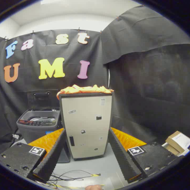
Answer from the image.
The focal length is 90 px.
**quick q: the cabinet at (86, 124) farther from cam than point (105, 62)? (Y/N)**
N

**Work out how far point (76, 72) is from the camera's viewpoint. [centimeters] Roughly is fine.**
Estimated at 108 cm.

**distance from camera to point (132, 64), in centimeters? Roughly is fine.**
Around 75 cm.

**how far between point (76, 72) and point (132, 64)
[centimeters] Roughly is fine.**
Around 71 cm.

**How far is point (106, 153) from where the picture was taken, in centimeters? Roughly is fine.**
81 cm, roughly.

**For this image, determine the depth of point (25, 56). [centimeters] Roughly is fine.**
77 cm, roughly.

